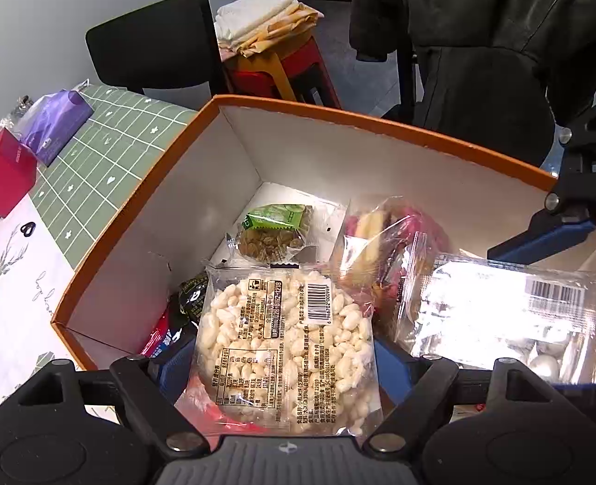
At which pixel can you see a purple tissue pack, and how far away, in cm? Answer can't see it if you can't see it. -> (54, 121), 52.0 cm
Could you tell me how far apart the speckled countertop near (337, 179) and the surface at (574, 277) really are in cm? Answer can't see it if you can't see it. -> can't see it
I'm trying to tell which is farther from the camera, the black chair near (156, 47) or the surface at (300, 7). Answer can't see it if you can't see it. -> the surface at (300, 7)
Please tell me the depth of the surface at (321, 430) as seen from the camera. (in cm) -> 11.7 cm
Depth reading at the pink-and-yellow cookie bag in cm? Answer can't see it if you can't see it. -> 20.2 cm
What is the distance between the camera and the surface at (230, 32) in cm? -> 79.3 cm
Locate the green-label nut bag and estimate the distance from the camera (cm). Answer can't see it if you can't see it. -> (274, 235), 27.0 cm
